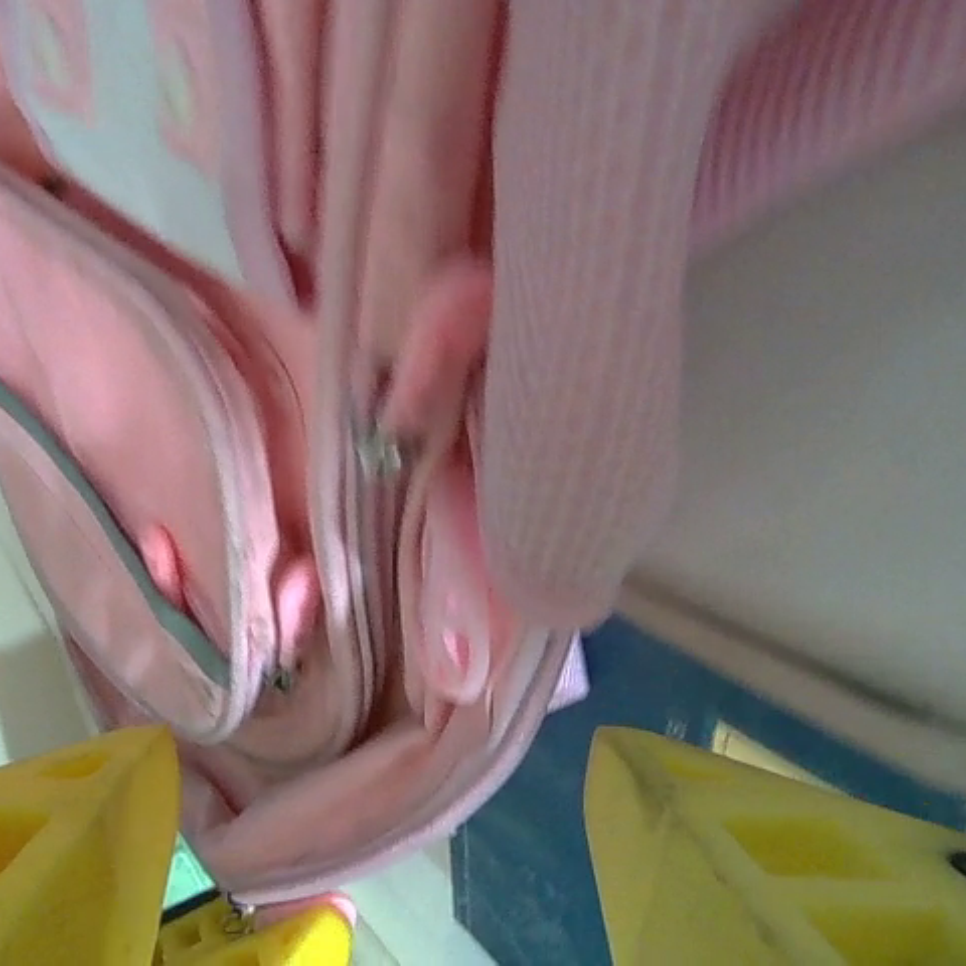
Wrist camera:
Along the gripper's pointing direction, would the pink fabric at pixel x=337, y=443 lie beyond a 11 cm advance? Format: JSON
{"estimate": false}
which direction should the robot hand go, and how much, to face the pink fabric at pixel x=337, y=443 straight on
Measure in centimetres. Format: JSON Use signs: + is left and up.
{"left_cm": 0.8, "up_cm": 1.5}
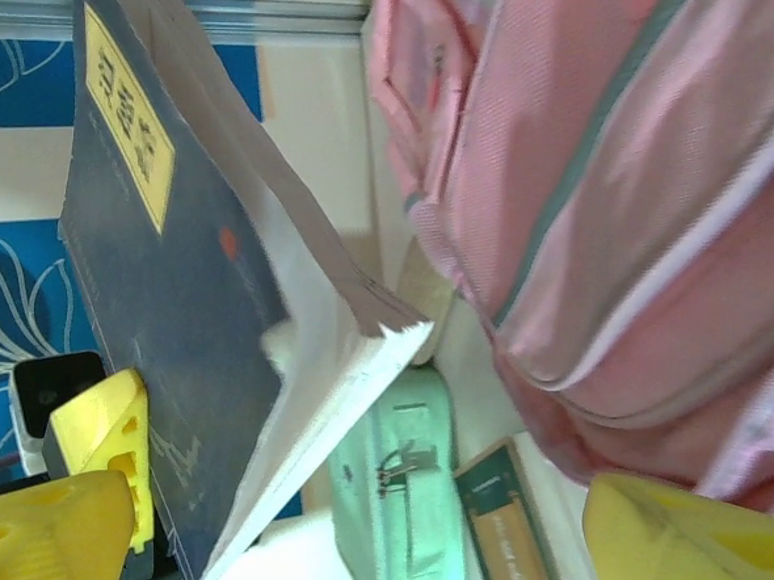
Along the gripper's pointing direction, would the tan pencil case at pixel x=429, y=290 lie beyond a 60 cm advance? Format: JSON
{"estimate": false}
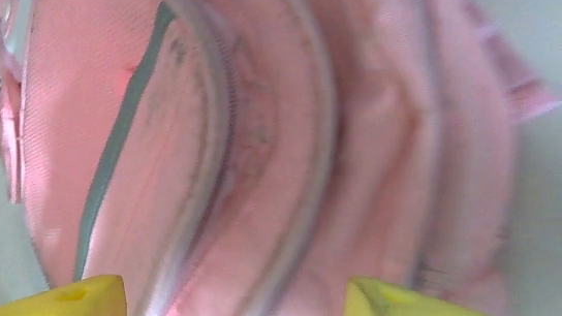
Along the gripper's pointing direction, would the backpack at pixel x=211, y=140 lie beyond a 10 cm advance? Format: JSON
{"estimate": false}
